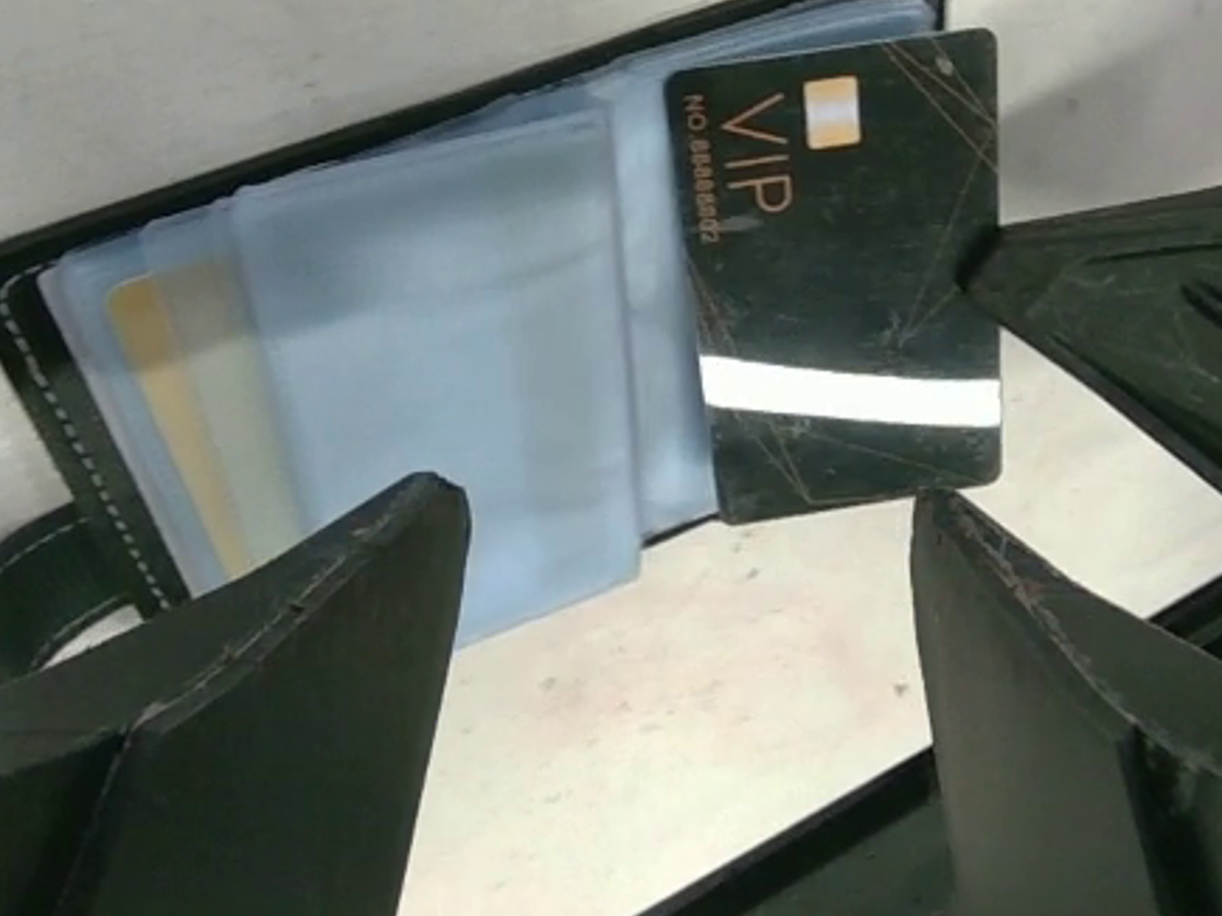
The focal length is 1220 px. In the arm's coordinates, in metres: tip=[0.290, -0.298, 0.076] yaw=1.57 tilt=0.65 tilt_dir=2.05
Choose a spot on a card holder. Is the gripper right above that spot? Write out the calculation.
Card holder: pixel (198, 268)
Going straight down, the gripper lands at: (495, 313)
Offset right in the picture: about -0.039 m
Offset up in the picture: about 0.019 m
Picture right, in the arm's axes = (cos(yaw), sin(yaw)) = (cos(1.57), sin(1.57)) = (0.001, 1.000)
Picture up, in the arm's axes = (-sin(yaw), cos(yaw)) = (-1.000, 0.001)
Move = offset right * picture right + offset up * picture up = -0.039 * (0.001, 1.000) + 0.019 * (-1.000, 0.001) = (-0.019, -0.039) m
New position = tip + move = (0.290, -0.298) + (-0.019, -0.039) = (0.271, -0.337) m
Distance to move = sqrt((-0.019)^2 + (-0.039)^2) = 0.043 m
Lined up (within 0.02 m)? 0.043 >= 0.02, so no
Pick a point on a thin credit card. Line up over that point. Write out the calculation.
Thin credit card: pixel (832, 144)
Going straight down, the gripper lands at: (495, 313)
Offset right in the picture: about 0.057 m
Offset up in the picture: about 0.017 m
Picture right, in the arm's axes = (cos(yaw), sin(yaw)) = (cos(1.57), sin(1.57)) = (0.001, 1.000)
Picture up, in the arm's axes = (-sin(yaw), cos(yaw)) = (-1.000, 0.001)
Move = offset right * picture right + offset up * picture up = 0.057 * (0.001, 1.000) + 0.017 * (-1.000, 0.001) = (-0.017, 0.057) m
New position = tip + move = (0.290, -0.298) + (-0.017, 0.057) = (0.273, -0.241) m
Distance to move = sqrt((-0.017)^2 + 0.057^2) = 0.059 m
Lined up before moving (within 0.02 m)? 0.059 >= 0.02, so no
